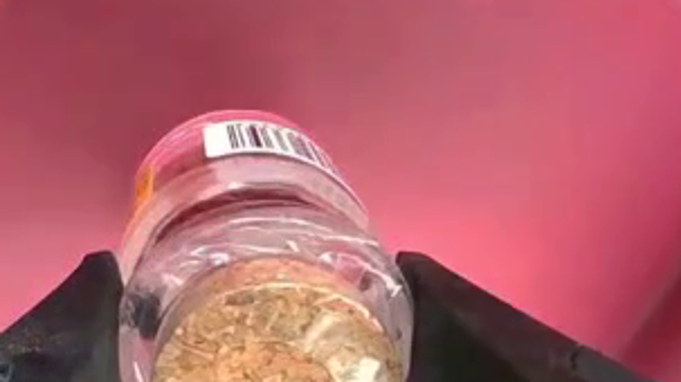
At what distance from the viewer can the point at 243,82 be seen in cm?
15.1

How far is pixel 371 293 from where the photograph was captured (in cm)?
9.2

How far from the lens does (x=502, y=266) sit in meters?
0.180

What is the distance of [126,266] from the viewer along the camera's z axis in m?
0.101

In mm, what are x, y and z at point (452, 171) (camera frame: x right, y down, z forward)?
(24, -4, 170)

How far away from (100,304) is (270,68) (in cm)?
7.9

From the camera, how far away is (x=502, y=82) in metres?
0.166

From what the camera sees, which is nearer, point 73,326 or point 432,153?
point 73,326

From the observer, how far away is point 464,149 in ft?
0.554

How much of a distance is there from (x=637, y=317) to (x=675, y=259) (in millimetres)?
16

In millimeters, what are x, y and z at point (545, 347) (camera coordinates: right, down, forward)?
(20, 16, 81)

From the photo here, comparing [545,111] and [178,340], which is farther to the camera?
[545,111]

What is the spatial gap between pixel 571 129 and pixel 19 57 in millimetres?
120

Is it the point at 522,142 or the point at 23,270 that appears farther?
the point at 522,142

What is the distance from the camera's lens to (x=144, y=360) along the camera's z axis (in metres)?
0.088

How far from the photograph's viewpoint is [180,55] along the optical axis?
146 millimetres
